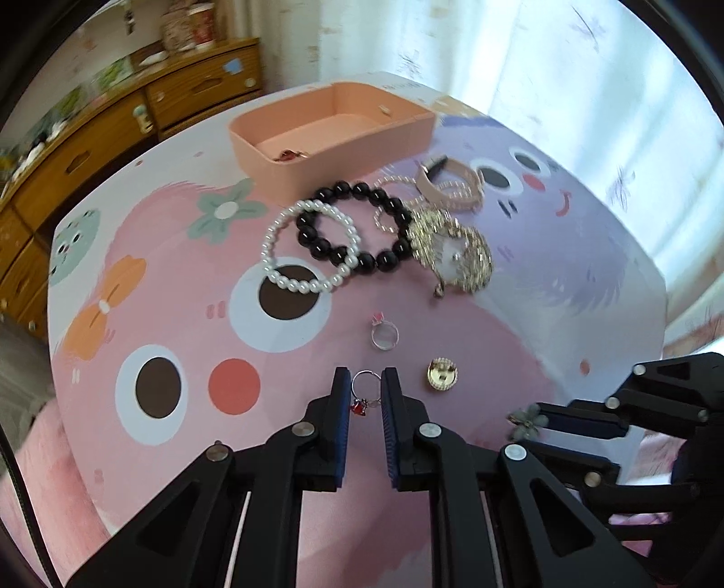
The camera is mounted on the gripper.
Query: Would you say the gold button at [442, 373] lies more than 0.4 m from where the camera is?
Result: No.
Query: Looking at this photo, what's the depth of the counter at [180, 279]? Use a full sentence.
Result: From the lens, the counter at [180, 279] is about 0.175 m away.
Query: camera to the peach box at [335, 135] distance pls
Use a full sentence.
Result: In this image, the depth of the peach box at [335, 135] is roughly 0.265 m.
